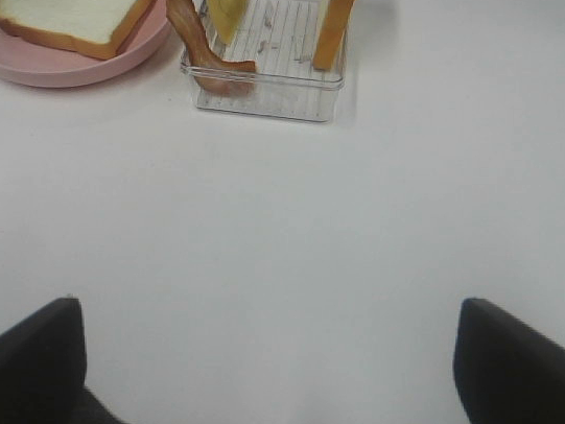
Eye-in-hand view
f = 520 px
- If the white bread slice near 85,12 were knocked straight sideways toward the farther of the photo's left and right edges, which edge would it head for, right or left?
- right
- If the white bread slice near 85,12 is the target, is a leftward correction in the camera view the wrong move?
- no
